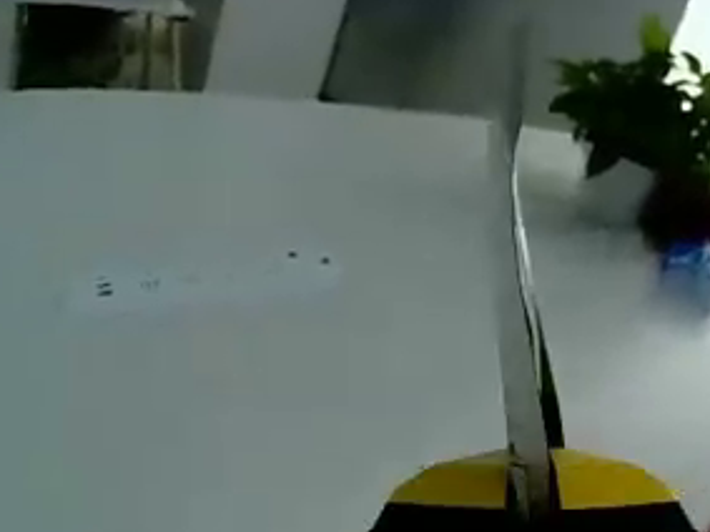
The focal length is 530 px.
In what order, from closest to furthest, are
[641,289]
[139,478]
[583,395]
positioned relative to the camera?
1. [139,478]
2. [583,395]
3. [641,289]

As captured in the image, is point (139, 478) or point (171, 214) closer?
point (139, 478)

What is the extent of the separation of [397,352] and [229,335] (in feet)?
0.451

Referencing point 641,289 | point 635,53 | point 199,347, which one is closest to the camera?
point 199,347

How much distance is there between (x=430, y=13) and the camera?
281.8 centimetres

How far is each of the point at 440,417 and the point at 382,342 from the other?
90mm

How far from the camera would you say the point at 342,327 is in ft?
1.475

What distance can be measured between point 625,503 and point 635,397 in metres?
0.422

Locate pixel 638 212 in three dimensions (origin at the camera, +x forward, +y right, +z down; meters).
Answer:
(0.851, 0.503, -0.094)

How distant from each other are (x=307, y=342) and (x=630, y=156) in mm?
646

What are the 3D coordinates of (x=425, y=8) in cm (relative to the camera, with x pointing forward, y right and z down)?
(283.6, 34.3, -149.0)

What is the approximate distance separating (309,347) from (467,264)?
0.258 m

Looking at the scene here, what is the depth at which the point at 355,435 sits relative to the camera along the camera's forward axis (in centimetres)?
34.7

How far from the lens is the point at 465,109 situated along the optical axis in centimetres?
279.6

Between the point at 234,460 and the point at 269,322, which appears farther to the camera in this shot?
the point at 269,322

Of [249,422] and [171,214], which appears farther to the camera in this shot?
[171,214]

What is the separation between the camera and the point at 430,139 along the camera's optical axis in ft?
3.474

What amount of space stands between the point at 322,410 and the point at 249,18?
8.156ft

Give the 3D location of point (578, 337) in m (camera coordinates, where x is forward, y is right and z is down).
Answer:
(0.509, 0.226, 0.077)

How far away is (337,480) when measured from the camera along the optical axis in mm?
311

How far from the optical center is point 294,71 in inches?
108.93

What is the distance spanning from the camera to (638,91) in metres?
0.782

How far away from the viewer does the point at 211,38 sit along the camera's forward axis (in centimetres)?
239.0
